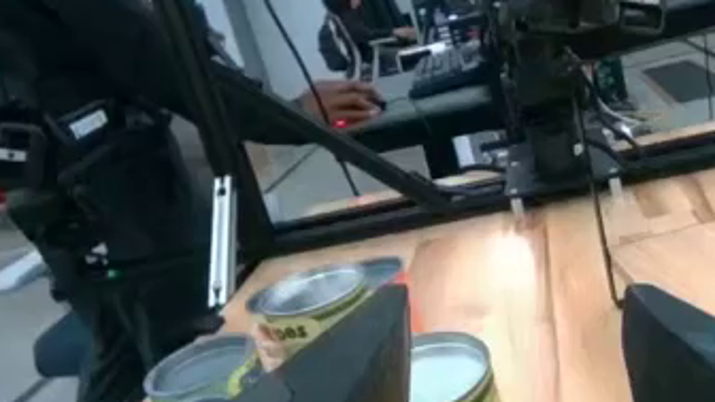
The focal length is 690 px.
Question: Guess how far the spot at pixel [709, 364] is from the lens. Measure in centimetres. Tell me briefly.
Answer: Seen from the camera, the spot at pixel [709, 364] lies at a depth of 7.2 cm.

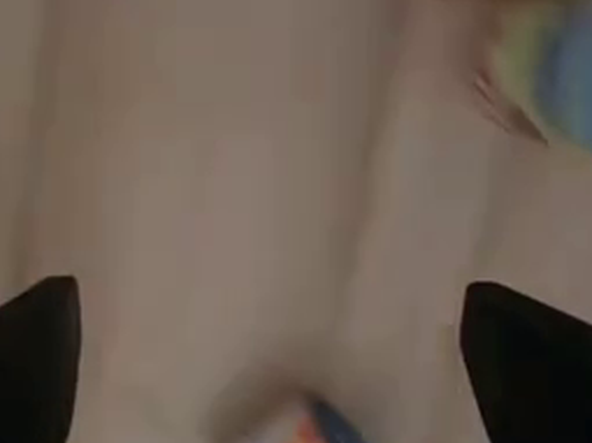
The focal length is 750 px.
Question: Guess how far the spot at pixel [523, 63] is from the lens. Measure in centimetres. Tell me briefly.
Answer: Seen from the camera, the spot at pixel [523, 63] lies at a depth of 25.0 cm.

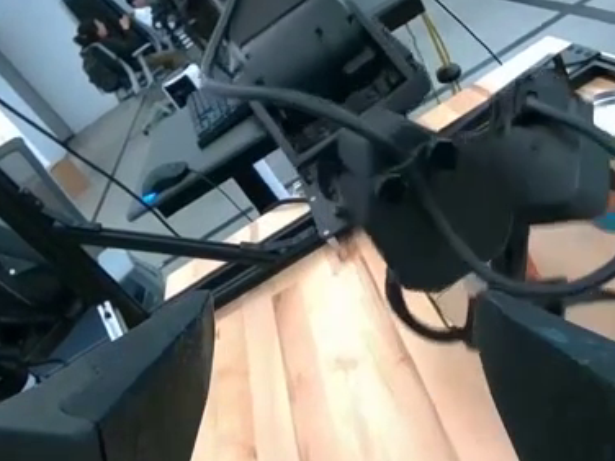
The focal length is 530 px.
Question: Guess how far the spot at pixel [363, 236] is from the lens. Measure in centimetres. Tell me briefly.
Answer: Seen from the camera, the spot at pixel [363, 236] lies at a depth of 72.2 cm.

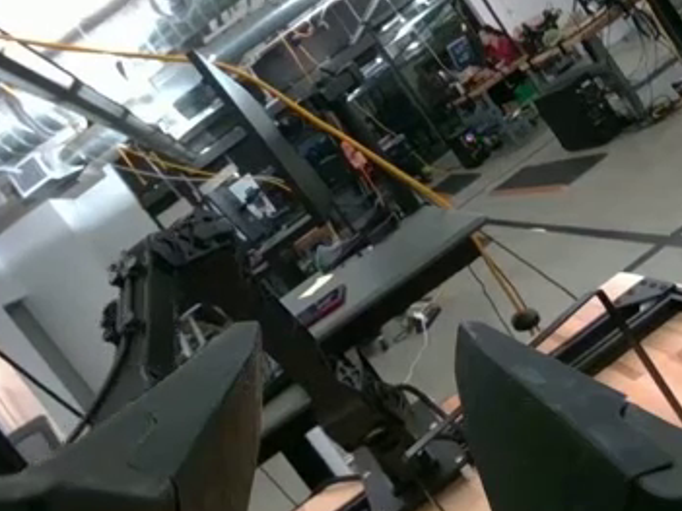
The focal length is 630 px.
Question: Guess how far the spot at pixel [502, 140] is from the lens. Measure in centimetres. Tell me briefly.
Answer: Seen from the camera, the spot at pixel [502, 140] lies at a depth of 534.0 cm.

